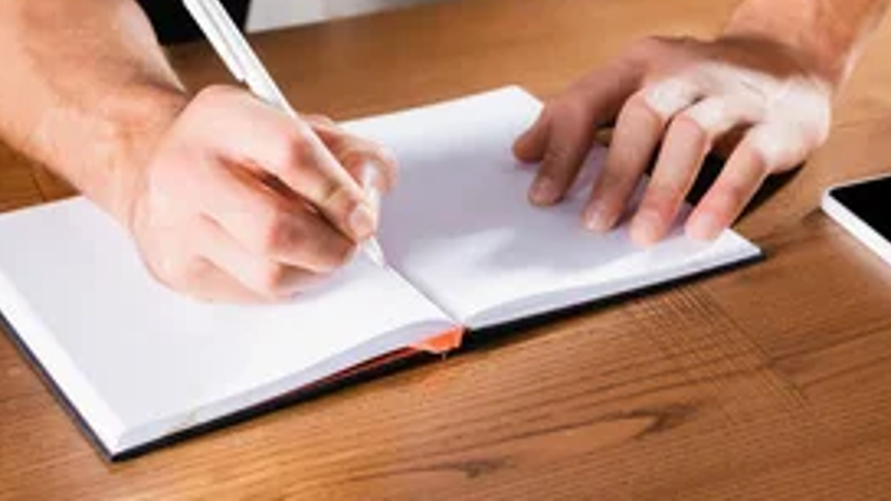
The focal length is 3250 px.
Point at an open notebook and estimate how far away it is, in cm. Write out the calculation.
Position in the image: (335, 319)
Endpoints: (8, 332), (755, 247)
Size in the image = sqrt((755 - 8)^2 + (332 - 247)^2) = 752 px
Physical size ≈ 26.9 cm
Distance from the camera = focal length * physical size / size in the image = 3250 * 26.9 / 752 = 116.3 cm
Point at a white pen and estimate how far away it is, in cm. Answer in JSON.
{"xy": [257, 76], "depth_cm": 120.3}
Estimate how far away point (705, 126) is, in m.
1.274
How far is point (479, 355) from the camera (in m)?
1.140
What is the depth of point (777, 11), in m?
1.407
